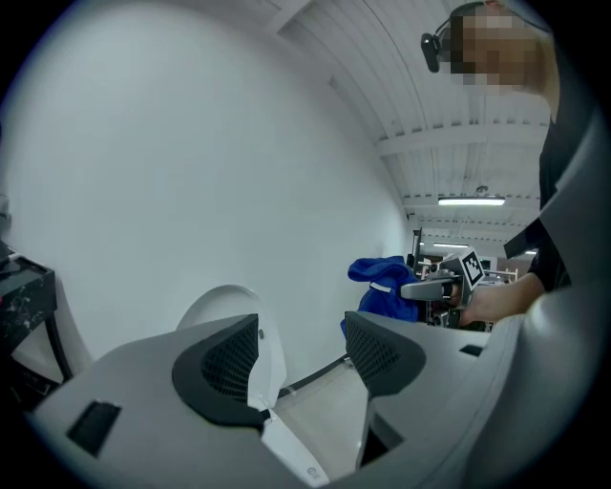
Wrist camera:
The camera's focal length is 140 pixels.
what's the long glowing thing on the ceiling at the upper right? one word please light
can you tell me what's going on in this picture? a wide-angle view past two gripper jaws shows a white object with a raised rounded part by a white wall, while a person on the right holds another gripper near some blue fabric.
Distance of the spot at (254, 320) from the lens, in centimetres? Leave out the unit. 8.2
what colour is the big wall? white
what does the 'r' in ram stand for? random
Which has the larger depth value, the spot at (396, 313) or the point seen at (221, 307)? point seen at (221, 307)
